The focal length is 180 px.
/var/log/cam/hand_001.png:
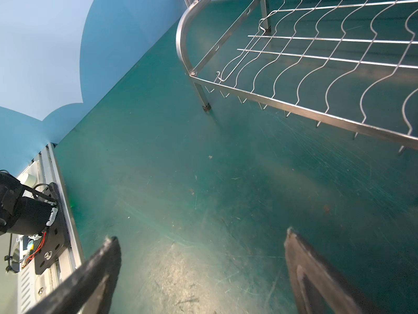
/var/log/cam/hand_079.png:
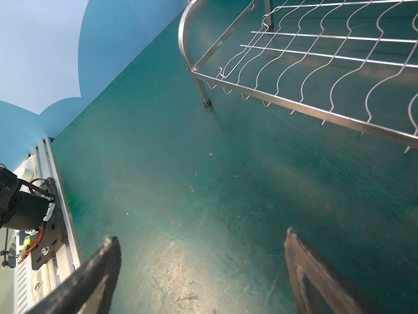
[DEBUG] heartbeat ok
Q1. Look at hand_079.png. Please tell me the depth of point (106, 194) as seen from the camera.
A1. 343 mm.

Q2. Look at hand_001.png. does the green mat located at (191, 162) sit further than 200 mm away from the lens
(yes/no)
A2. Yes.

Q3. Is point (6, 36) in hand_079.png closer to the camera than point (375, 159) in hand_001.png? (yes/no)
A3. No.

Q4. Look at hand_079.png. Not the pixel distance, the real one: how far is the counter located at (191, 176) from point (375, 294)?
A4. 230 mm.

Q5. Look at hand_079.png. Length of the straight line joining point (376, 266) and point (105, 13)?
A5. 772 mm.

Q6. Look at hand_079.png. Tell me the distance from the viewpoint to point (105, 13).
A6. 503 mm.

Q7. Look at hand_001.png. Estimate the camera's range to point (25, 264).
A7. 334 mm.

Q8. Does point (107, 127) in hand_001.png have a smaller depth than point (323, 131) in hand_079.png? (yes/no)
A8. No.

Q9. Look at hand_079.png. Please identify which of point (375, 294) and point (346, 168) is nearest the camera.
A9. Point (375, 294).

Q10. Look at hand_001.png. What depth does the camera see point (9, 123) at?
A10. 470 mm.

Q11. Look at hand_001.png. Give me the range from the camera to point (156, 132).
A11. 389 mm.

